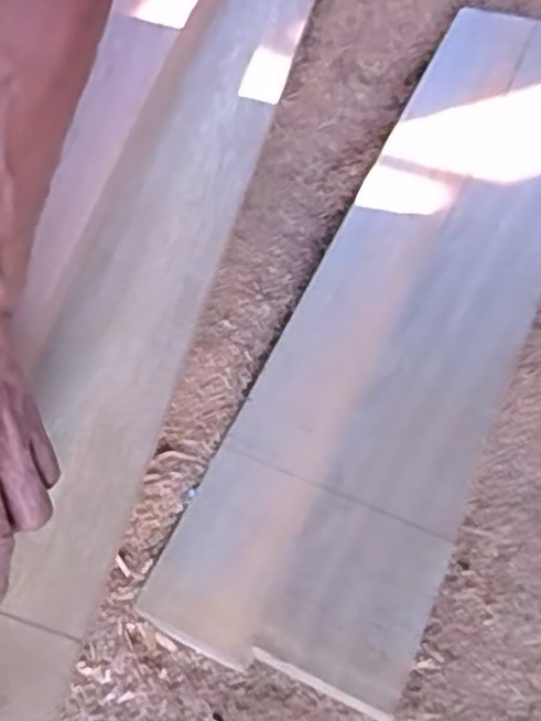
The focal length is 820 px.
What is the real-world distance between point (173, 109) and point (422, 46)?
1.699 feet

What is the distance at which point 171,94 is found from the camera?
2.238ft

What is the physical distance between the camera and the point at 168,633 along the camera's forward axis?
62.4cm

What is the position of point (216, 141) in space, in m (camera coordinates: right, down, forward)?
(-0.044, -0.176, 0.657)

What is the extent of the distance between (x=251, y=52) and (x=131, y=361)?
0.33m

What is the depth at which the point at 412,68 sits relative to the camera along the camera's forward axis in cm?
105.9

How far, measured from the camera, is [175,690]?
2.024 feet

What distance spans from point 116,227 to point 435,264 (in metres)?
0.34

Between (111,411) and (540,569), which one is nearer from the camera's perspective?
(111,411)

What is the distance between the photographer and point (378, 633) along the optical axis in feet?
1.98

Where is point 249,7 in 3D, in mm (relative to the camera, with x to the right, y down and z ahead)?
(-20, -324, 749)

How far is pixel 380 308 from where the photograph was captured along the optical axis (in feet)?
2.60

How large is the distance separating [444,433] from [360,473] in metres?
0.08

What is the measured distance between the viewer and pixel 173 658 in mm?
628

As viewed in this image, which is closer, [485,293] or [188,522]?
[188,522]

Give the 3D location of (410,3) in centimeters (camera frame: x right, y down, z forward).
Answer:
(18.5, -47.8, 111.9)

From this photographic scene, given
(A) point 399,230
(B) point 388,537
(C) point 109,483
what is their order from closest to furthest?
(C) point 109,483, (B) point 388,537, (A) point 399,230

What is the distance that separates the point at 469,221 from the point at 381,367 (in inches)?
7.46

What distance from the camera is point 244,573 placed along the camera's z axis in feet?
2.08

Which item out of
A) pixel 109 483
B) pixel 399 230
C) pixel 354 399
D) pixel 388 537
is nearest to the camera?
pixel 109 483

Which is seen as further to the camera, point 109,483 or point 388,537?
point 388,537

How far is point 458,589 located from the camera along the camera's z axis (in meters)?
0.68

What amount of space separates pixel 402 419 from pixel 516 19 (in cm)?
59.8
